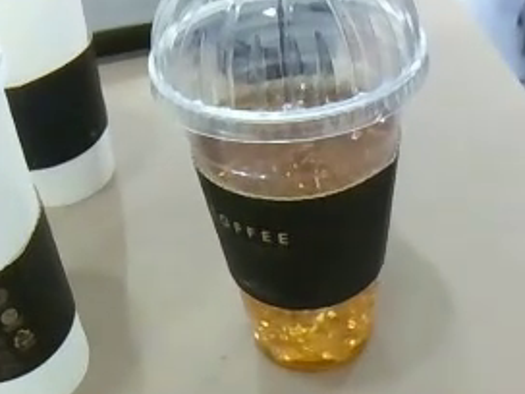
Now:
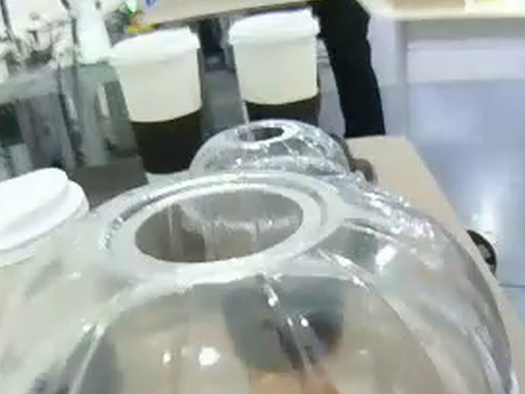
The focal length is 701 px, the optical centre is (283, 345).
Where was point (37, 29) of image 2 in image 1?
out of view
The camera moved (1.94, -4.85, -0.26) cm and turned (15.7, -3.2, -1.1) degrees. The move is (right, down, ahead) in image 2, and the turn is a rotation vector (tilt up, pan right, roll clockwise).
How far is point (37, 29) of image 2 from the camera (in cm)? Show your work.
In image 1: out of view, so can't triangulate
Depth by eye ≈ 230.0 cm
